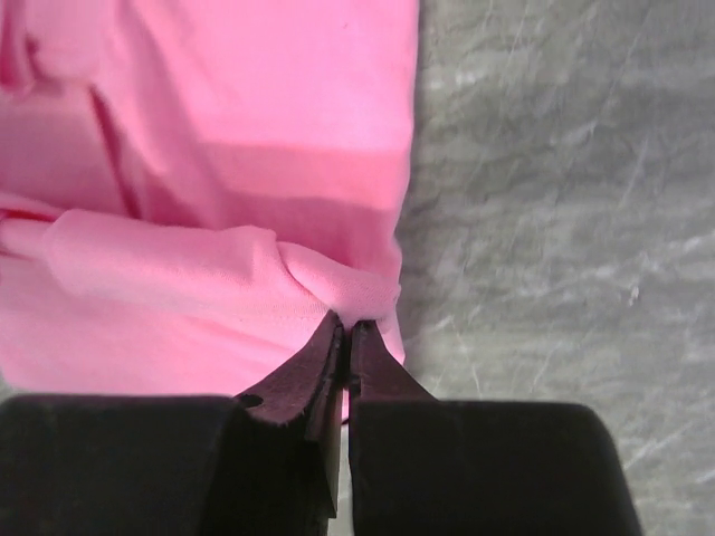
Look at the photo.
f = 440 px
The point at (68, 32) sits 15.5 centimetres from the camera.
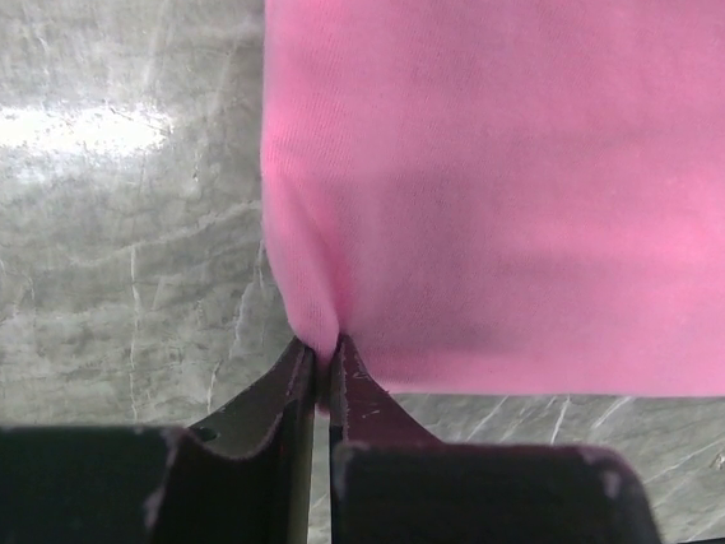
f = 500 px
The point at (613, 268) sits 14.4 centimetres from the camera.
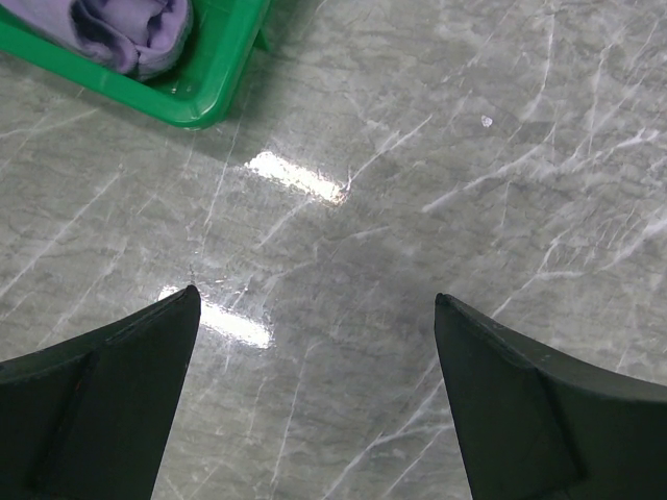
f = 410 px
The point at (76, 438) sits 7.9 centimetres from the camera.
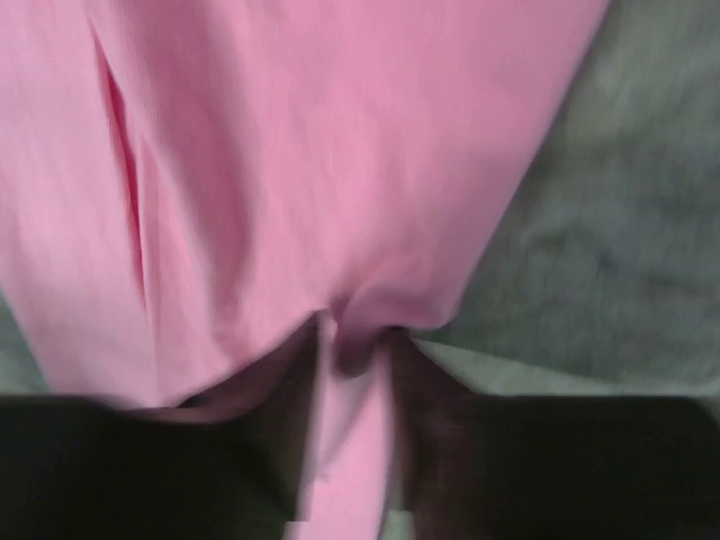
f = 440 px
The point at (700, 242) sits 10.3 centimetres from the camera.
